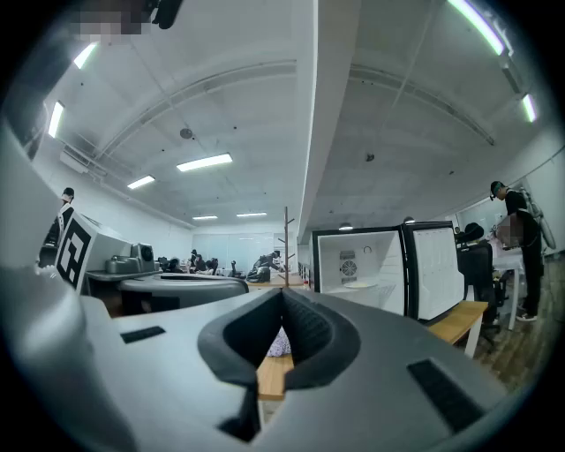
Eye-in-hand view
Would you say pixel (257,173) or pixel (277,192) is farther from the camera?
Pixel (277,192).
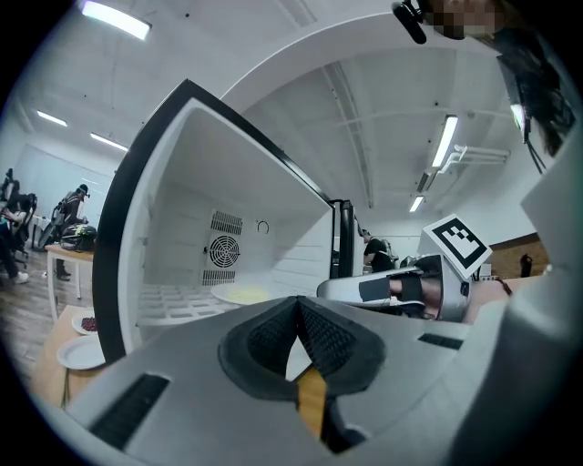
Would you say pixel (168,244) or pixel (305,135) is farther from the camera?
Pixel (305,135).
